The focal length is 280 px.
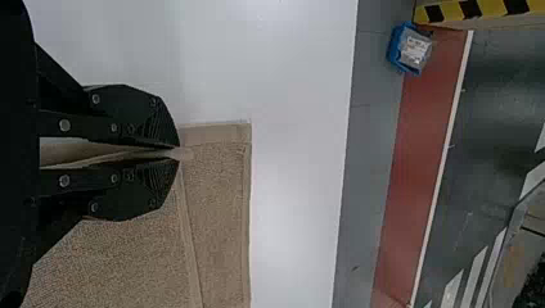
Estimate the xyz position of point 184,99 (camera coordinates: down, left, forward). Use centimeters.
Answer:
(-4.3, 7.1, 22.5)

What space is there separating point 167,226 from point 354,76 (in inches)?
58.35

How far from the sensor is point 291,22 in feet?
0.856

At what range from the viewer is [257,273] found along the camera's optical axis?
32.2cm

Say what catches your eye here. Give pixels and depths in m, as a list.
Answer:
- towel [219, 212]: 0.272 m

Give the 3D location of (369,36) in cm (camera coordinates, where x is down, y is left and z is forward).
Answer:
(-64.0, -53.2, 152.0)

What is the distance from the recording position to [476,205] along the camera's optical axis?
3.622 metres

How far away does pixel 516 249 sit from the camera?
225.15 inches

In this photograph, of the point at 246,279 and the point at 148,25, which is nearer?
the point at 148,25

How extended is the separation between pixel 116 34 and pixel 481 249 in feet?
18.629

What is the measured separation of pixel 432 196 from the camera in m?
2.676

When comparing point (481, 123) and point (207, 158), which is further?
point (481, 123)

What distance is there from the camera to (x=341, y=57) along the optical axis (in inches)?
12.12

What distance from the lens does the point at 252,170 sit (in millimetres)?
281

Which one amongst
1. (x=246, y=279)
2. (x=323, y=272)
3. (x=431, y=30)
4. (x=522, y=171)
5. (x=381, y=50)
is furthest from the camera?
(x=522, y=171)

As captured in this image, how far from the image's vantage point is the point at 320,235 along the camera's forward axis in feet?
1.219

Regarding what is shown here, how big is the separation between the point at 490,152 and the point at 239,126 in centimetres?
417.2

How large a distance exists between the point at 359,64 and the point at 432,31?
2.548 feet
